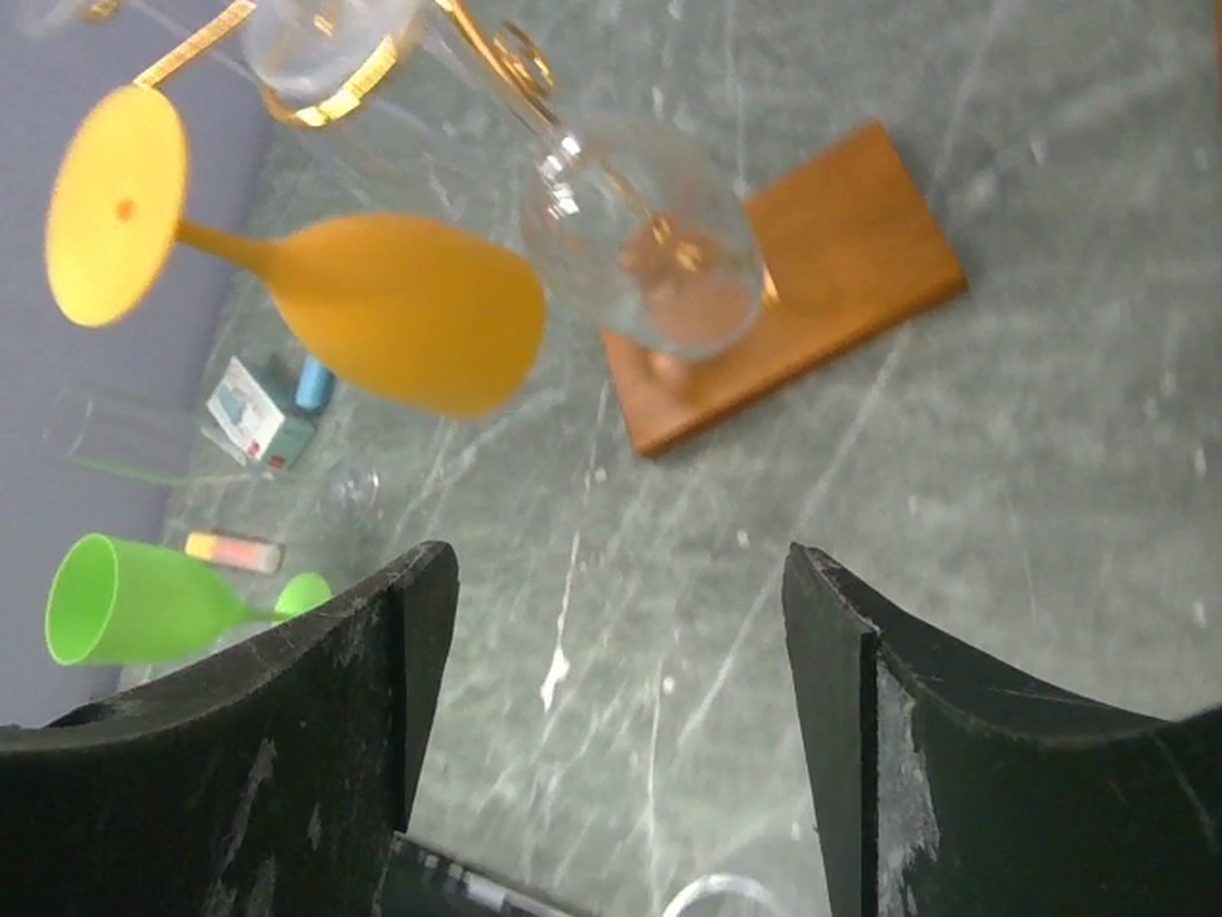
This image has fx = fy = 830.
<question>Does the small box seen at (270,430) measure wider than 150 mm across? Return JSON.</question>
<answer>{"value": false}</answer>
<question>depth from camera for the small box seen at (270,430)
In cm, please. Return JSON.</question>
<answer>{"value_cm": 68.9}</answer>
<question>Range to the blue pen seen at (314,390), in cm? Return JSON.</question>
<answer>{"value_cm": 70.2}</answer>
